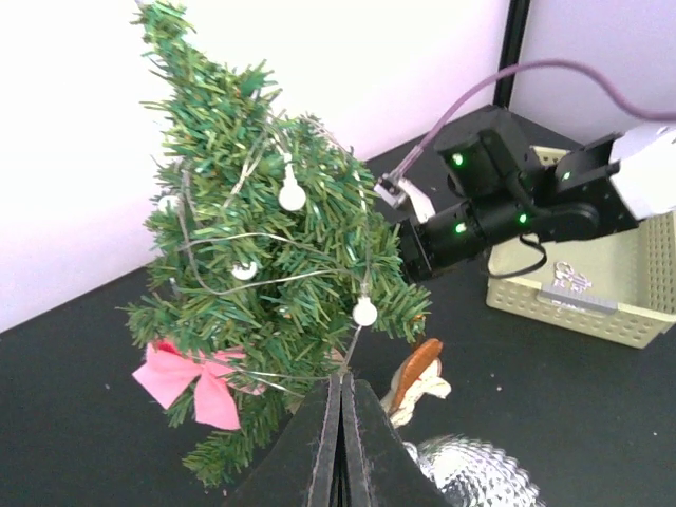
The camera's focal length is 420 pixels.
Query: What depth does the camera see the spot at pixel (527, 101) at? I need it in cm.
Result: Around 92.5 centimeters
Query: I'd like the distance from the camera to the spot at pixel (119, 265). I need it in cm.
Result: Around 70.5 centimeters
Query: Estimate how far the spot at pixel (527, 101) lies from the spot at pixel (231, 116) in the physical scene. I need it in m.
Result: Around 0.888 meters
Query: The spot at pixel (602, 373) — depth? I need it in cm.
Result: Around 48.9 centimeters
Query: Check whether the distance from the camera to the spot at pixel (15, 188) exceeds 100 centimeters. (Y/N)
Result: N
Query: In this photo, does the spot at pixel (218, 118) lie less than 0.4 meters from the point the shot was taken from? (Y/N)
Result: Y
